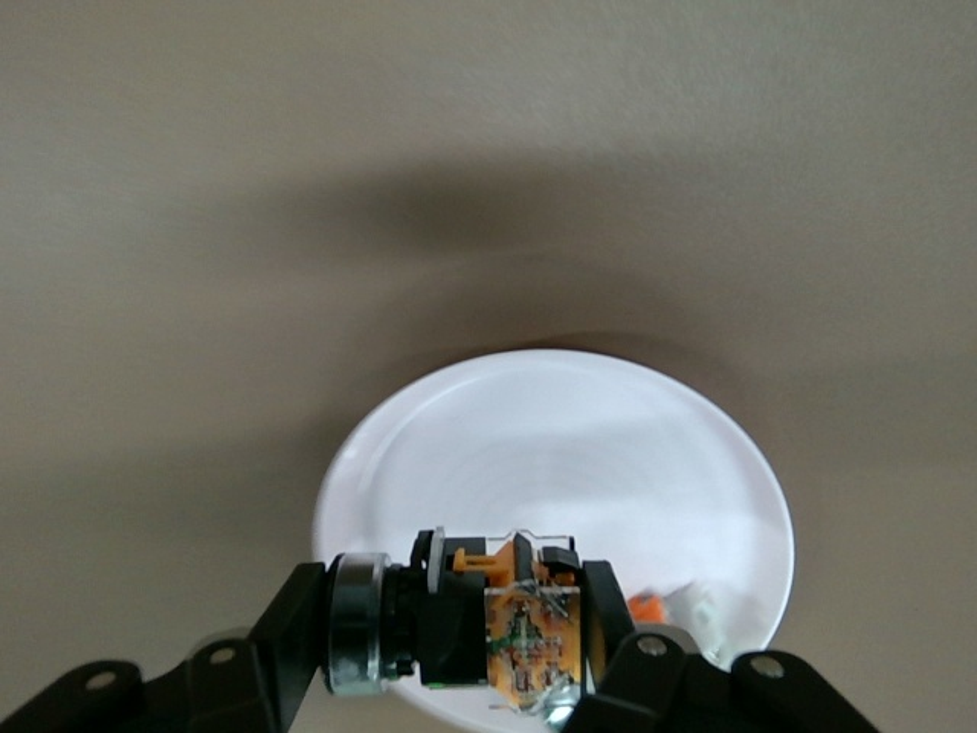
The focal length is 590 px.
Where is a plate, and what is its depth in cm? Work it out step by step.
Position in the image: (596, 449)
Edges: (354, 429), (792, 544)
Span in the image = √((792 − 354)² + (544 − 429)²) = 453 px
Actual span ≈ 17.1 cm
Depth = focal length × actual span / span in the image = 590 × 17.1 / 453 = 22.3 cm
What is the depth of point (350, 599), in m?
0.141
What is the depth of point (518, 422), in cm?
22.3
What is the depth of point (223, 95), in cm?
19.9
